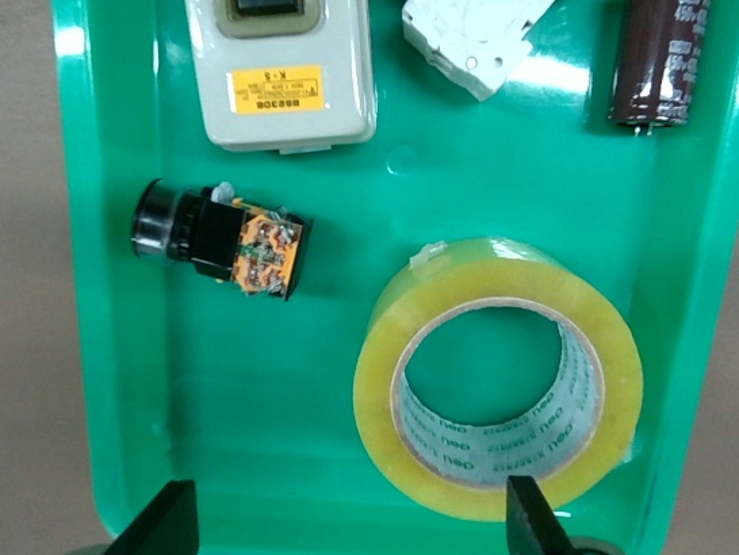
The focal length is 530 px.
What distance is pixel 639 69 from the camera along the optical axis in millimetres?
193

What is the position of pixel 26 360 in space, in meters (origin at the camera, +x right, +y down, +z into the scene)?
(-0.168, 0.041, 0.260)

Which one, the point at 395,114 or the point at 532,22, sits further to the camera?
the point at 395,114

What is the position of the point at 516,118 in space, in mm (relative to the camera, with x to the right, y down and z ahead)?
(62, -66, 219)

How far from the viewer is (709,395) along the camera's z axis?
0.242 m

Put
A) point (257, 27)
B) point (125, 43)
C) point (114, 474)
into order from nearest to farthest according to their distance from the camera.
point (257, 27) < point (125, 43) < point (114, 474)

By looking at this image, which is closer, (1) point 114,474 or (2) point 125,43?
(2) point 125,43

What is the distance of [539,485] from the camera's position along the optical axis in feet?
0.673

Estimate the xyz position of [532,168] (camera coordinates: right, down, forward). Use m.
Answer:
(0.070, -0.047, 0.223)

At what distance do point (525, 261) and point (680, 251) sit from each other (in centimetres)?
7.8

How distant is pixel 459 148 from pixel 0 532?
0.313 metres

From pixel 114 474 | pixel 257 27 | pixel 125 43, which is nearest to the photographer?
pixel 257 27

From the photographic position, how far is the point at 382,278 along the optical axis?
0.239 m

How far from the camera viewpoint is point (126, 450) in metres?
0.239

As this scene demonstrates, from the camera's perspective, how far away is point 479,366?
0.246m

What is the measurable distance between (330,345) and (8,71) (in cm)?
18.1

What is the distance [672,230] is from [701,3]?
84mm

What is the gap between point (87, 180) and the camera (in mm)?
206

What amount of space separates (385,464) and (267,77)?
0.149m

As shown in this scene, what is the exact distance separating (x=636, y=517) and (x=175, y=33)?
0.961ft

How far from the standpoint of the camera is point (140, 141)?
0.719 ft

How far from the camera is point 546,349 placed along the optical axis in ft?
0.794

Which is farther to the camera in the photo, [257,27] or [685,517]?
[685,517]
